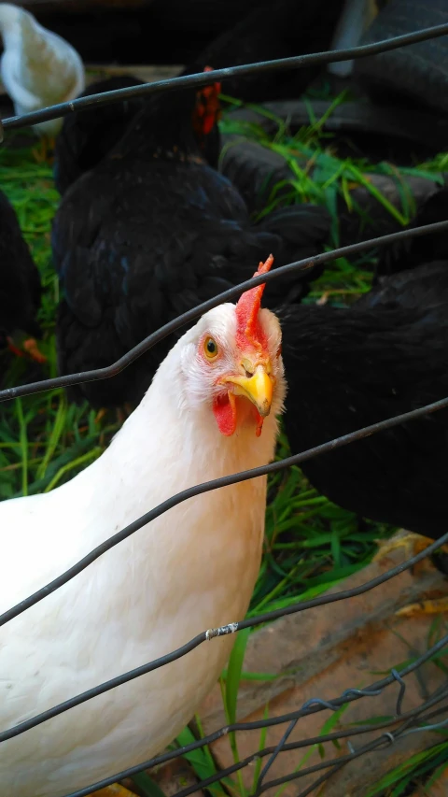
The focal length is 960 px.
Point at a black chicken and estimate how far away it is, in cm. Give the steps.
Pixel: (159, 242)
Opposite edges: (69, 393), (217, 85)
Size in the image = √((217 − 69)² + (393 − 85)²) = 342 px
Actual size ≈ 28.0 cm
Distance = focal length × actual size / size in the image = 960 × 28.0 / 342 = 78.6 cm
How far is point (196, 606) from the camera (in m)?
0.458
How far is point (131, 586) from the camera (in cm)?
44.9
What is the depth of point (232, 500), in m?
0.450
